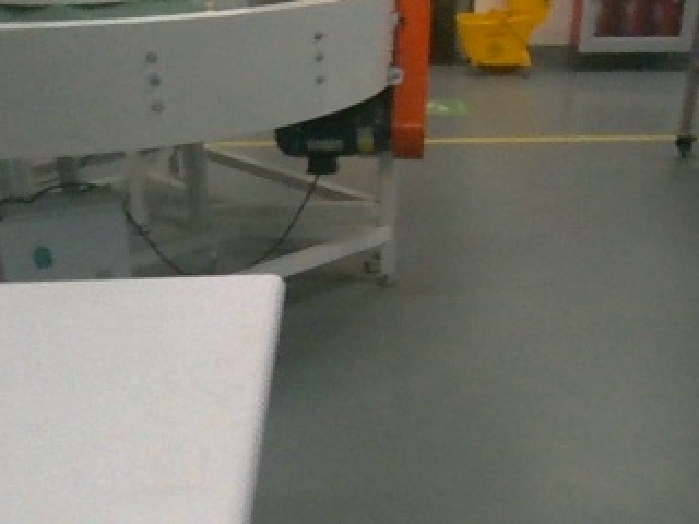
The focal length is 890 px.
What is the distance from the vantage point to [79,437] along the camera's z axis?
1.928ft

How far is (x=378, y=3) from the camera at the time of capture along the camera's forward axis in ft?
7.013

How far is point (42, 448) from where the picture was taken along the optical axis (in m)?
0.578

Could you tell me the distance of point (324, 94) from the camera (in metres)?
1.993

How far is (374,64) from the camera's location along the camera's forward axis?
7.081ft

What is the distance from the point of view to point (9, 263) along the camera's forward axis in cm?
181.3
